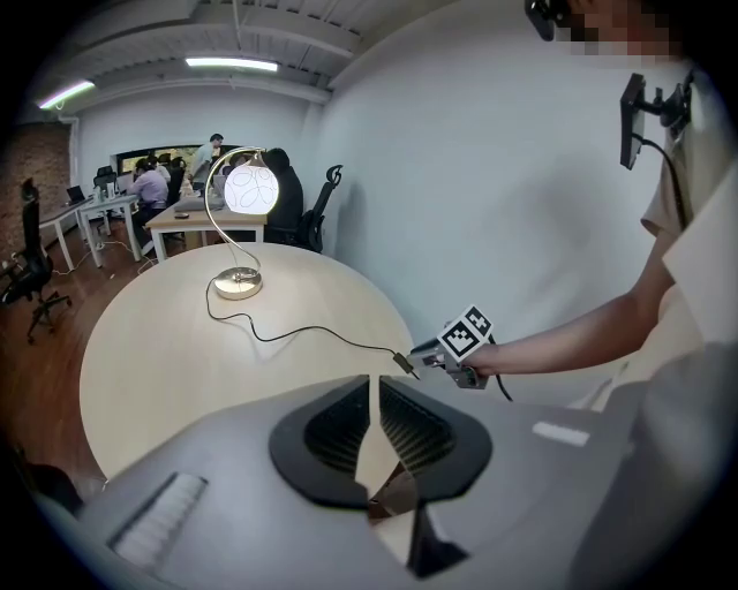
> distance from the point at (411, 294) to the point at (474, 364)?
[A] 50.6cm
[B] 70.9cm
[B]
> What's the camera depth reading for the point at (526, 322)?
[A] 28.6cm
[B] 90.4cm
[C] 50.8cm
[C]
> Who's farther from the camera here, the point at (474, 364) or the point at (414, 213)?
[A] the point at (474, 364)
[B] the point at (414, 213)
[B]
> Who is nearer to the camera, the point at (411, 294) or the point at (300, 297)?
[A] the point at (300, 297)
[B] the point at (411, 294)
[A]
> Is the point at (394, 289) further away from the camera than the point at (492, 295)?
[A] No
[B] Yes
[B]
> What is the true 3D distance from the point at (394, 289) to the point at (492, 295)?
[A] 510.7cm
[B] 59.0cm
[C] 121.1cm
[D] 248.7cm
[B]
